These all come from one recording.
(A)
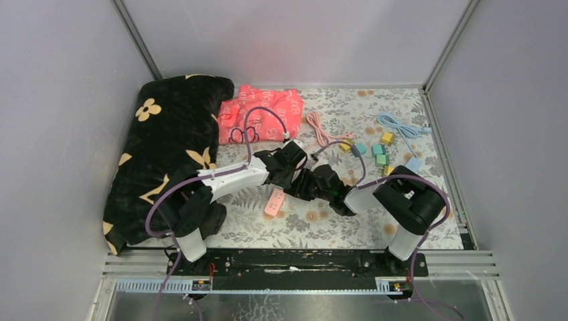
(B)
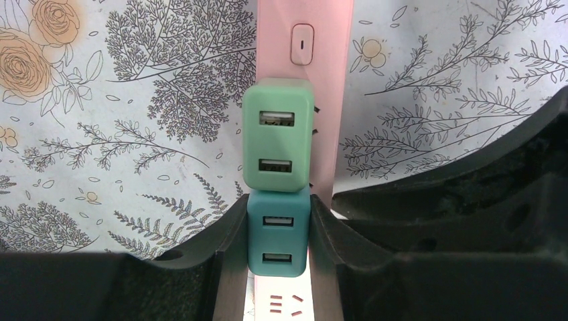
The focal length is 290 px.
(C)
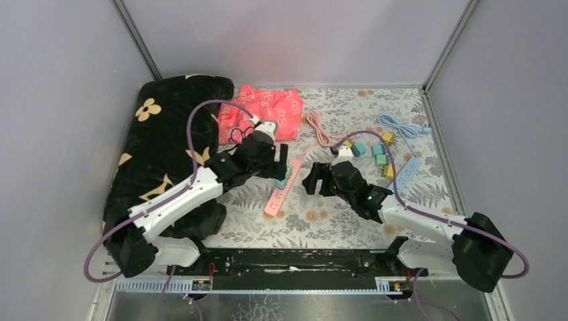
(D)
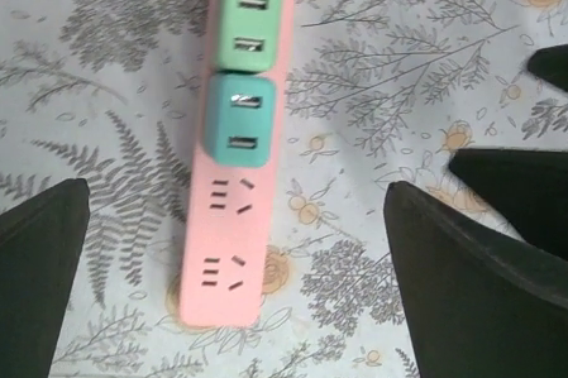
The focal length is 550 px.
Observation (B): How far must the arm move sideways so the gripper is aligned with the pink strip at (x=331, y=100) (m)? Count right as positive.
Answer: 0.025
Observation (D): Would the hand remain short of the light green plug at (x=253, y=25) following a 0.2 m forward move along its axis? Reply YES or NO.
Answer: NO
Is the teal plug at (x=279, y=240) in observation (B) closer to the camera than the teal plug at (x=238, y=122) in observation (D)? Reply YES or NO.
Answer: YES
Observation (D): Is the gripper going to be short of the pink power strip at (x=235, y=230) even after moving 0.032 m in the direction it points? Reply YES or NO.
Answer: YES
